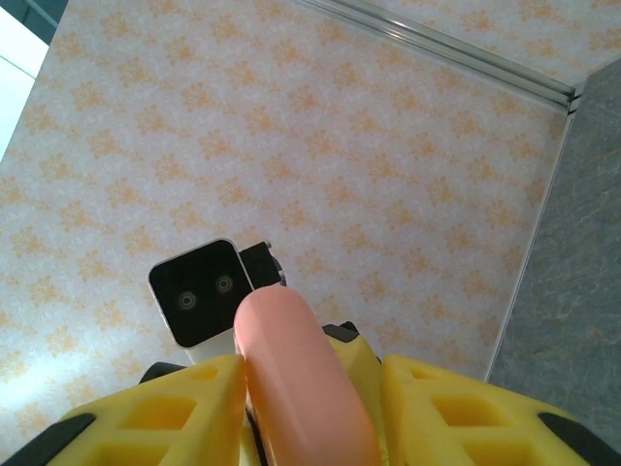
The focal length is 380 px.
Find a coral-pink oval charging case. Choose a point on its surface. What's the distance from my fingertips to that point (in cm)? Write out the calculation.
Where the fingertips would meet: at (315, 372), depth ≈ 9.3 cm
Coral-pink oval charging case: at (313, 421), depth ≈ 7.4 cm
Ahead = object depth - fingertip depth = 7.4 - 9.3 = -1.9 cm
Right of the fingertips ≈ 0.0 cm
Down from the fingertips ≈ 0.2 cm
Straight-line distance = sqrt(ahead^2 + right^2 + down^2) = sqrt((-1.9)^2 + 0.0^2 + 0.2^2) = 1.9 cm
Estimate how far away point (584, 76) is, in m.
0.68
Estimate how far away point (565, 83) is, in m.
0.72
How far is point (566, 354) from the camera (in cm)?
49.3
